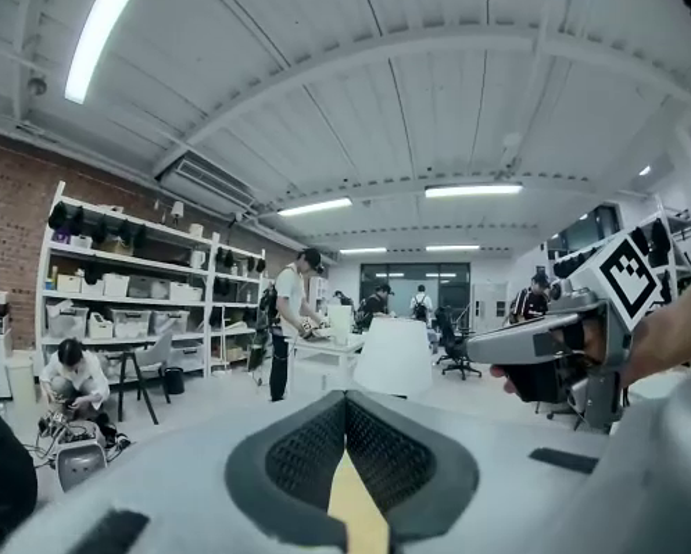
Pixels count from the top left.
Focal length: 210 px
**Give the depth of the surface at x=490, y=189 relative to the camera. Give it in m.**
2.2 m

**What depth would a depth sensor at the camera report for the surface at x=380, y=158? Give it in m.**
2.5 m

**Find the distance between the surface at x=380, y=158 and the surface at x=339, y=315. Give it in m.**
2.1 m

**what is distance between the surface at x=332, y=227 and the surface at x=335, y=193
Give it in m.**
1.7 m

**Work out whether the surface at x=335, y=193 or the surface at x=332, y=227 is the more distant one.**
The surface at x=332, y=227

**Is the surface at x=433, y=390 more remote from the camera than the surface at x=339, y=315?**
Yes

